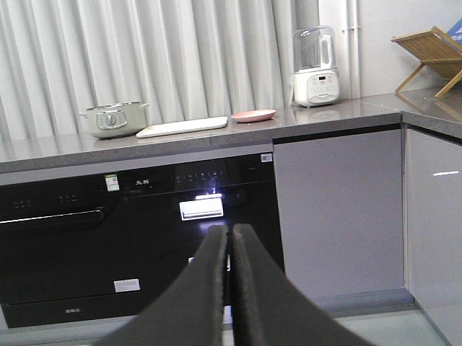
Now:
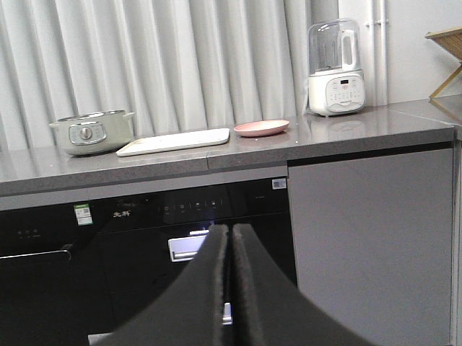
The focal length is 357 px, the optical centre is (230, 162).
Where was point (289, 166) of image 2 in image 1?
[274, 144]
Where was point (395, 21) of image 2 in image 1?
[366, 27]
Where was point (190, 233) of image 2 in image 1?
[197, 197]
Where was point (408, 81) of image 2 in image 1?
[378, 78]
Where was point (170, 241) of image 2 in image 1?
[180, 203]
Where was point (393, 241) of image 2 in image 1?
[356, 203]
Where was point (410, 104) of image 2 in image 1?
[378, 97]
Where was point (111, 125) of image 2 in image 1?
[130, 113]
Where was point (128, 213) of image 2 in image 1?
[147, 182]
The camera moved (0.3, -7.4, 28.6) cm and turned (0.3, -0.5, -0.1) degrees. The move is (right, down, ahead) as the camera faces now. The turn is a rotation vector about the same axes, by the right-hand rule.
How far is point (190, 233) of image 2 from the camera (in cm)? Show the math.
In image 1: (197, 197)
Lens distortion: small
With the camera's turn undone = (197, 197) rotated by (-0.3, 0.5, 0.1) degrees = (200, 199)
Disparity in y = 199 - 233 = -34 px
Pixels from centre = 199 - 162 = 37 px
Depth = (focal length * move down - pixels from centre * move ahead) / disparity = (357 * (-7.4) - 37 * 28.6) / (-34) = (-2641.8 - 1058.2) / (-34) = -3700 / (-34) = 108.8 cm
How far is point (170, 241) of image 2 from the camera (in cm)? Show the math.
In image 1: (180, 203)
Lens distortion: small
With the camera's turn undone = (180, 203) rotated by (-0.3, 0.5, 0.1) degrees = (183, 205)
Disparity in y = 205 - 241 = -36 px
Pixels from centre = 205 - 162 = 43 px
Depth = (focal length * move down - pixels from centre * move ahead) / disparity = (357 * (-7.4) - 43 * 28.6) / (-36) = (-2641.8 - 1229.8) / (-36) = -3871.6 / (-36) = 107.5 cm
